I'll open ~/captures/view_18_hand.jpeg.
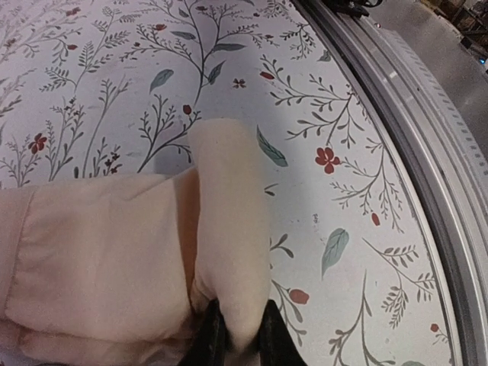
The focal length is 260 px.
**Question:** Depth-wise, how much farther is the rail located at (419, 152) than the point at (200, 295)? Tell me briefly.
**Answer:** 9.7 cm behind.

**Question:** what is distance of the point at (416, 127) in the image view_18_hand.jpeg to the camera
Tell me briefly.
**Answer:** Maybe 19.8 cm.

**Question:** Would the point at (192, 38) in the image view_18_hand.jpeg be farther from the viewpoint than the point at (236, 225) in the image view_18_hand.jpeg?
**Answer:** Yes.

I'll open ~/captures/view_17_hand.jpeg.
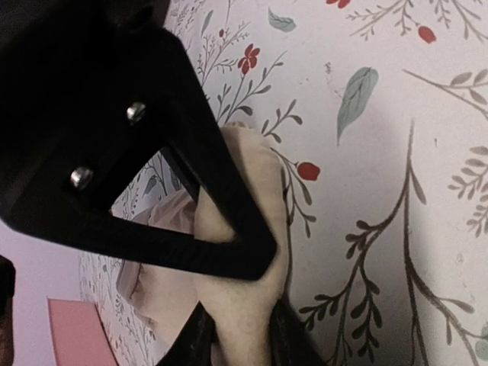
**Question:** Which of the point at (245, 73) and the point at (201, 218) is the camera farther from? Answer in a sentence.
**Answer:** The point at (245, 73) is more distant.

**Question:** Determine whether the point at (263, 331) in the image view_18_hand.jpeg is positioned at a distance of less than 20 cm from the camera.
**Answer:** Yes.

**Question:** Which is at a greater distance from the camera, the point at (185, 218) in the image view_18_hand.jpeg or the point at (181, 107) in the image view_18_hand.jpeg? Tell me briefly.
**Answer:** Probably the point at (181, 107) in the image view_18_hand.jpeg.

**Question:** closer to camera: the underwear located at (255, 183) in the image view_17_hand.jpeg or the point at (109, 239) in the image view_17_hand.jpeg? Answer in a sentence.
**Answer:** That's the point at (109, 239) in the image view_17_hand.jpeg.

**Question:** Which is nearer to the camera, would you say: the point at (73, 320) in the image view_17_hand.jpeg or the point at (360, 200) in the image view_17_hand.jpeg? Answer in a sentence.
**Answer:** The point at (360, 200) in the image view_17_hand.jpeg is in front.

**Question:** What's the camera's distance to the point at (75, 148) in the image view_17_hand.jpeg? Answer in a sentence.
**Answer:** The camera is 5.3 cm from the point at (75, 148) in the image view_17_hand.jpeg.

